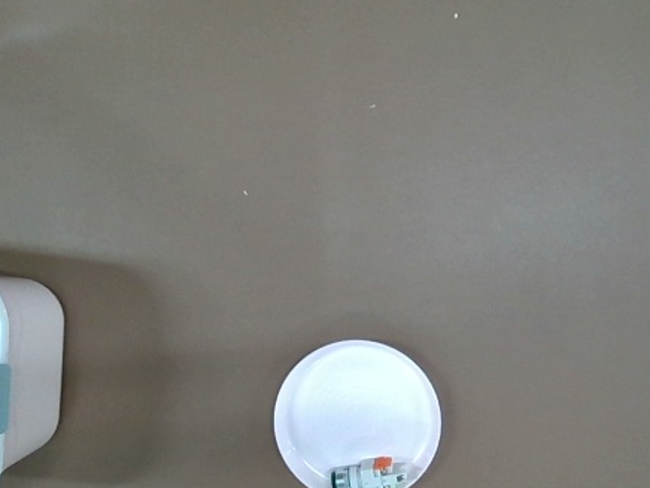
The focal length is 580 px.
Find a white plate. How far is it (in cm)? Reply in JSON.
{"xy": [354, 402], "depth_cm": 64.1}
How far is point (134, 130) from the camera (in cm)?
62.6
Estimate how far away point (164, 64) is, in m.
0.618
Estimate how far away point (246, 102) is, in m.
0.620
